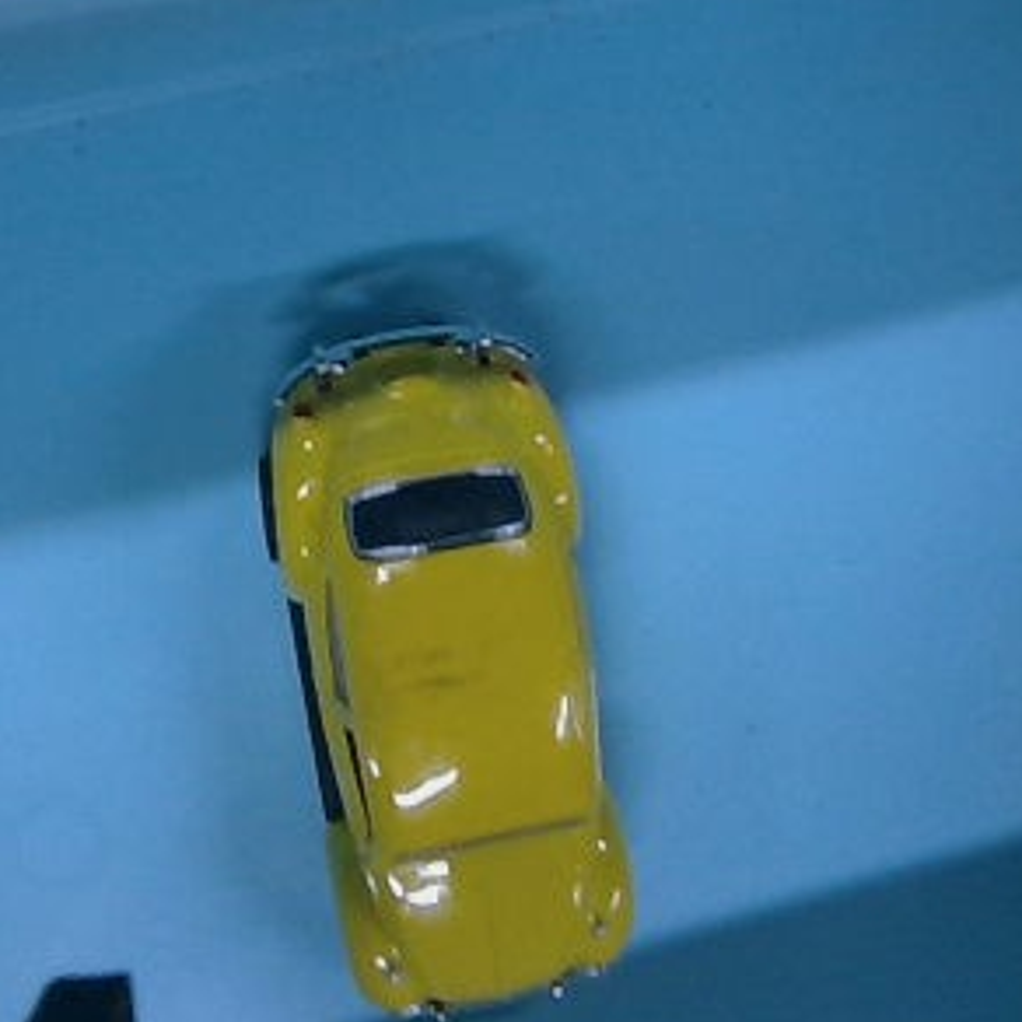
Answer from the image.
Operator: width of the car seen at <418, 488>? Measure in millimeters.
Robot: around 41mm
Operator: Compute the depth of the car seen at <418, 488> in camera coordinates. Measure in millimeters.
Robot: around 220mm
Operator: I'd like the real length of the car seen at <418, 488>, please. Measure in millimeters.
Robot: around 99mm
